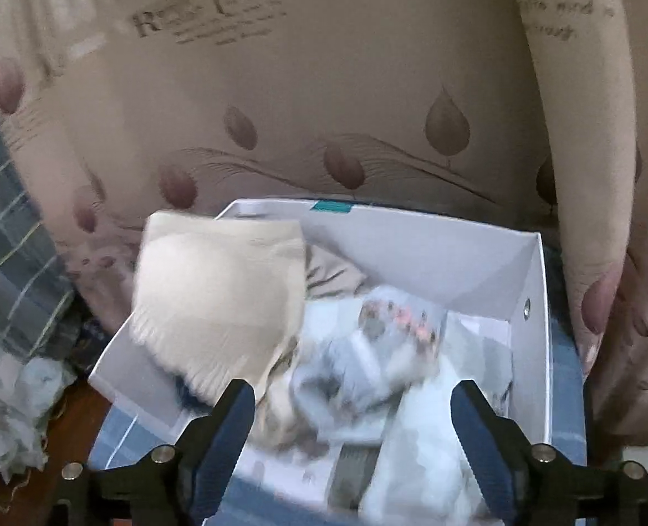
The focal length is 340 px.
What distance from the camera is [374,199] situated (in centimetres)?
46.6

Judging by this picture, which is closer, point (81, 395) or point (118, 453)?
point (118, 453)

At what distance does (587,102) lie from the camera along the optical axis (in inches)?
6.22

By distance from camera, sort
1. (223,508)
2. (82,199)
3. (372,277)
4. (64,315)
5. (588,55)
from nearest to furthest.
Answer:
1. (588,55)
2. (223,508)
3. (372,277)
4. (82,199)
5. (64,315)

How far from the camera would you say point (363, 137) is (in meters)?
0.40

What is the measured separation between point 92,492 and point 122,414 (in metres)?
0.31

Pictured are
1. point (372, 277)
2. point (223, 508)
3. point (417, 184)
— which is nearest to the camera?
point (223, 508)

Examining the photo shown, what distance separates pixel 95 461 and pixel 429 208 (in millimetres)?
507

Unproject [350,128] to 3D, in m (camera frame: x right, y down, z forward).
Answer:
(0.030, -0.168, 0.400)

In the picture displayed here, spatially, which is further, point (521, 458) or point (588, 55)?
point (588, 55)

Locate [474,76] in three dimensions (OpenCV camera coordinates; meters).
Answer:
(0.143, -0.192, 0.281)

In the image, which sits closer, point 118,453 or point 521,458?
point 521,458

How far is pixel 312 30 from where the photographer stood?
311 mm

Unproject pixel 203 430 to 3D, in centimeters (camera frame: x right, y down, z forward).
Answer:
(-3.4, 4.4, 8.1)

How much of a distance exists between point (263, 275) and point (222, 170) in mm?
320

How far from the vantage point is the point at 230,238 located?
258 millimetres

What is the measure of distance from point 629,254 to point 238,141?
21.58 inches

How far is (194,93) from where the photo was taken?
0.42 metres

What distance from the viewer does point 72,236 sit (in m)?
0.60

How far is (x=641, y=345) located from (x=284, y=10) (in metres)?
0.61

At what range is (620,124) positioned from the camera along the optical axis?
5.57 inches

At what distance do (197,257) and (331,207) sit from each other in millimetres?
130

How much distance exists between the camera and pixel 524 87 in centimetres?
26.2
